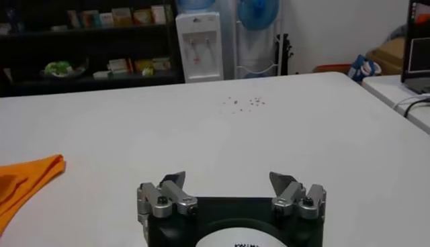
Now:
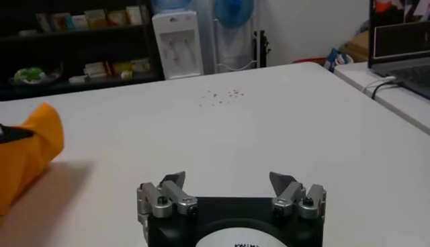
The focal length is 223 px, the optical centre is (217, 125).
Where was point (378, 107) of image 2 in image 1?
[411, 126]
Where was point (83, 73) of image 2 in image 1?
[107, 68]
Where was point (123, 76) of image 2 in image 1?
[144, 74]
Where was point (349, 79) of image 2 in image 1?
[378, 93]
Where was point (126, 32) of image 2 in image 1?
[150, 31]
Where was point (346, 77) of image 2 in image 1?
[375, 91]
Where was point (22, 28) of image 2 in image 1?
[54, 23]
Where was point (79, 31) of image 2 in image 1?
[105, 29]
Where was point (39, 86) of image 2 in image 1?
[66, 79]
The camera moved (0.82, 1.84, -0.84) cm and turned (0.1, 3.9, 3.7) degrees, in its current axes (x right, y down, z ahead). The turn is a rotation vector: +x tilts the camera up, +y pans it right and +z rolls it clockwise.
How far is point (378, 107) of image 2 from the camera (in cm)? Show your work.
Same point in image 1: (411, 126)
Lens distortion: small
Corrected for the turn = (411, 126) rotated by (-0.1, -3.9, -3.7) degrees = (385, 115)
Shift in y = 115 - 107 = 8 px, too small to triangulate
Estimated depth ≈ 44.7 cm
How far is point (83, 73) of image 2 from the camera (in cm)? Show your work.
Same point in image 1: (107, 68)
Lens distortion: small
Corrected for the turn = (107, 68) rotated by (-0.1, -3.9, -3.7) degrees = (84, 74)
Shift in x = 84 - 83 = 1 px, too small to triangulate
Estimated depth ≈ 192.6 cm
